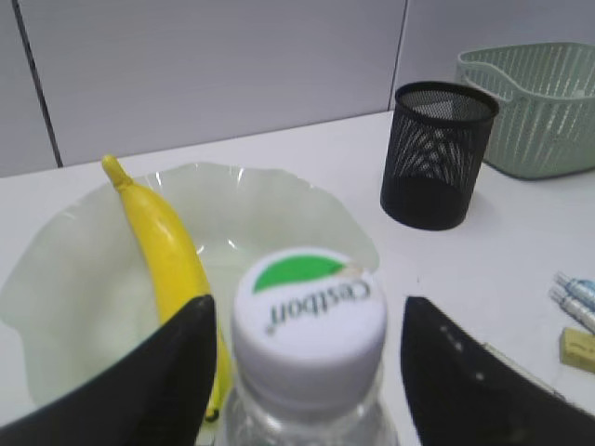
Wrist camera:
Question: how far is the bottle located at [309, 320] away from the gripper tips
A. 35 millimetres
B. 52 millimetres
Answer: A. 35 millimetres

